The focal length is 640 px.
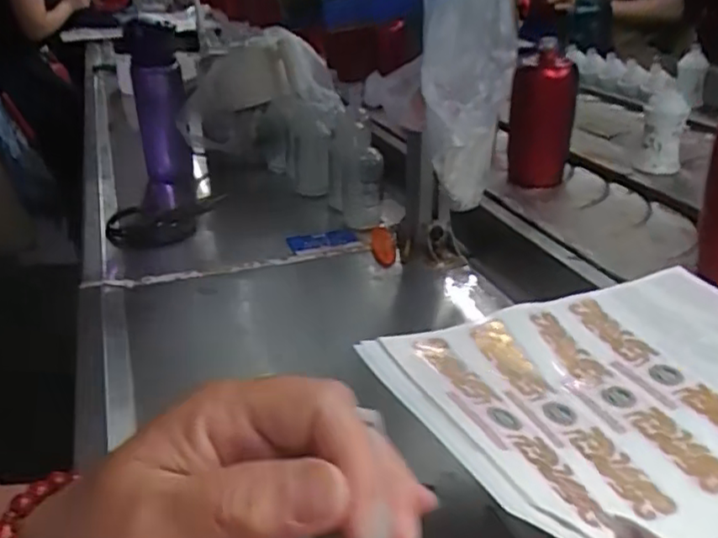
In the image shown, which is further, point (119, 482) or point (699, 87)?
point (699, 87)

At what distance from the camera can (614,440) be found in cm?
39.7

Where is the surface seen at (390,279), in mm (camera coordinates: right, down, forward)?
(36, 12, 735)

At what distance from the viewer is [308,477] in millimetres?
176

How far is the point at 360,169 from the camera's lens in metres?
0.818

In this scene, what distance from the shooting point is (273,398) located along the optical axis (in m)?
0.193

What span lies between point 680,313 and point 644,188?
0.395 metres

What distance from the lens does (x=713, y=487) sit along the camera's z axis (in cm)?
36.8

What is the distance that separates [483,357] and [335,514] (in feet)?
0.977

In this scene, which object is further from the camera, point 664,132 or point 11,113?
point 11,113

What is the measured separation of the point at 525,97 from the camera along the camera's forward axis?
0.850m

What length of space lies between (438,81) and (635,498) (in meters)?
0.369

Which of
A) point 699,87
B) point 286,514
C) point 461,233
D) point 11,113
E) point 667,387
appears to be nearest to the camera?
point 286,514

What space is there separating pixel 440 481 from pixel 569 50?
47.68 inches

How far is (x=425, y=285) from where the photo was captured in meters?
0.740

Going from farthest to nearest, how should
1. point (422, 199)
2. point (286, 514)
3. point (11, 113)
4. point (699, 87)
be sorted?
point (11, 113)
point (699, 87)
point (422, 199)
point (286, 514)

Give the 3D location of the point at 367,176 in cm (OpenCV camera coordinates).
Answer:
(1.1, -12.0, 83.2)

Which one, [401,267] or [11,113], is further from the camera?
[11,113]

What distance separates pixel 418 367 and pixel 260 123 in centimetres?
57.8

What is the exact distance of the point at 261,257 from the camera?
0.733 metres

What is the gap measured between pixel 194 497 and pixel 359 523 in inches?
1.83

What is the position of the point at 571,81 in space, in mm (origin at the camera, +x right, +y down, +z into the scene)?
(282, -250, 850)

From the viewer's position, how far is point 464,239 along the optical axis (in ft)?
2.667
